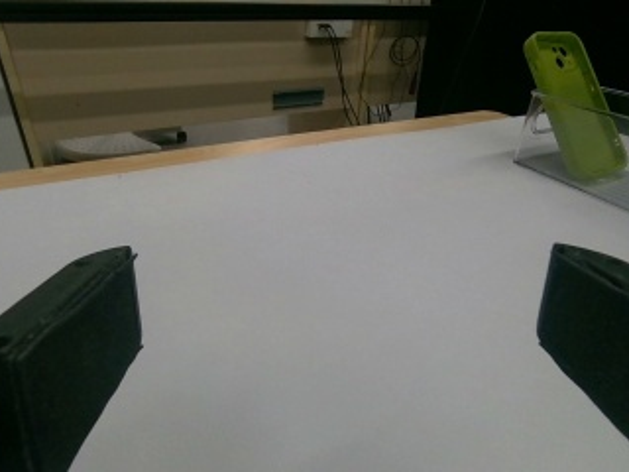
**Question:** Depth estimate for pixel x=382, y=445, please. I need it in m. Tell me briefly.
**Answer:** Approximately 0.174 m.

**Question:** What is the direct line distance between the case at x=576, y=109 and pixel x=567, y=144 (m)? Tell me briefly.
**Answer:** Looks like 0.033 m.

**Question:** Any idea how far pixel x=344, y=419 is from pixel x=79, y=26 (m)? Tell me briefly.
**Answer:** Roughly 1.333 m.

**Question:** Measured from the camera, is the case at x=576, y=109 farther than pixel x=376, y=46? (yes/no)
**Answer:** No.

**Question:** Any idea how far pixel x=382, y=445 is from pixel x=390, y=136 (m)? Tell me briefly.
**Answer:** It comes to 0.401 m.

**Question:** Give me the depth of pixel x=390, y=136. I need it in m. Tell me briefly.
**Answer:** Somewhere near 0.514 m.

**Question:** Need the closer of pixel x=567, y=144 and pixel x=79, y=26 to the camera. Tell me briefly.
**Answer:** Pixel x=567, y=144 is closer.

